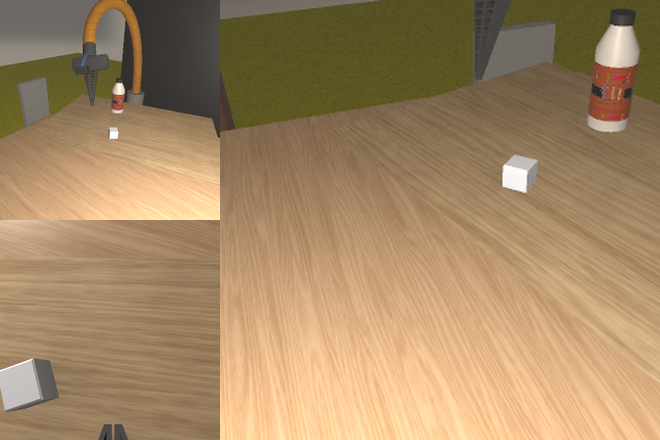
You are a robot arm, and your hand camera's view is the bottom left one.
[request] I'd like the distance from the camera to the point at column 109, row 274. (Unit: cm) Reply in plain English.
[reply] Relative to the camera, the point at column 109, row 274 sits at a depth of 23.1 cm.
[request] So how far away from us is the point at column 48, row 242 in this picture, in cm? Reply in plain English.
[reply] The point at column 48, row 242 has a depth from the camera of 24.9 cm.
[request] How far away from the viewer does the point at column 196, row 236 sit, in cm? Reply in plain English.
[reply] In this image, the depth of the point at column 196, row 236 is roughly 22.0 cm.
